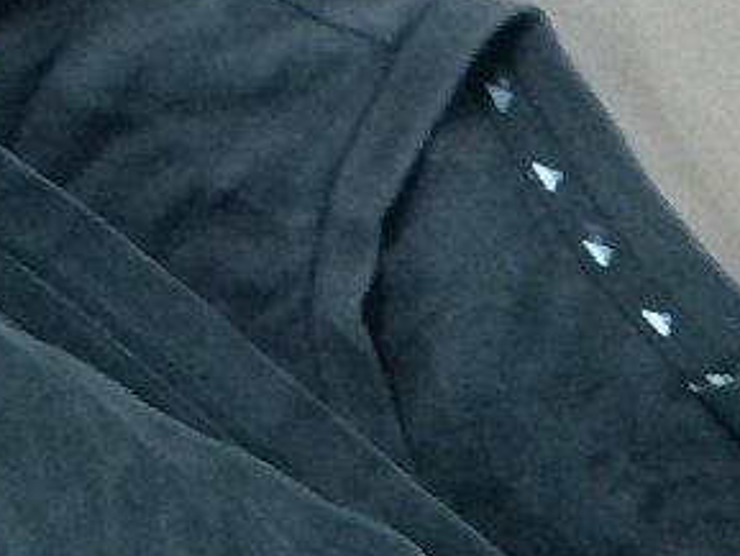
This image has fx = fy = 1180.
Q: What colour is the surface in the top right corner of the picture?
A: It is beige.
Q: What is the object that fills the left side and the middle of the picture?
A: It is a piece of dark fabric with stitched edges, probably a garment.
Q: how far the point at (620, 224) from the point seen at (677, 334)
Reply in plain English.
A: The straight-line distance between the point at (620, 224) and the point seen at (677, 334) is 29 millimeters.
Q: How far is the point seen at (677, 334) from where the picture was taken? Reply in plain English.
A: Relative to the camera, the point seen at (677, 334) sits at a depth of 270 millimeters.
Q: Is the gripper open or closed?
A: Can't tell, no gripper is visible.
